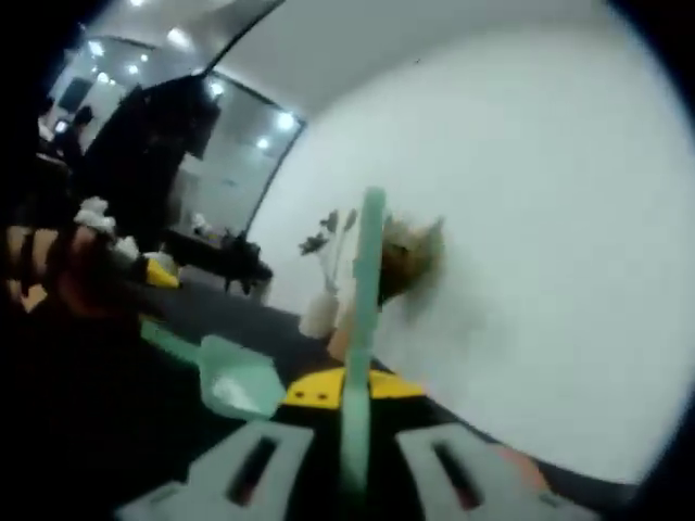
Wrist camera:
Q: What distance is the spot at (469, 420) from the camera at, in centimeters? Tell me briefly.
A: 32.5 cm from the camera.
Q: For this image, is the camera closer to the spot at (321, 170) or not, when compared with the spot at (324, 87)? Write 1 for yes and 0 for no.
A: 1
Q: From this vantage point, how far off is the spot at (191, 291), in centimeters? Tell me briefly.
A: Depth: 40.8 cm.
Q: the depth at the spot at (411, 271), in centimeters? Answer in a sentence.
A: The depth is 46.4 cm.
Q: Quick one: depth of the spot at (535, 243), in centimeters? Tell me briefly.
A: Estimated at 35.3 cm.
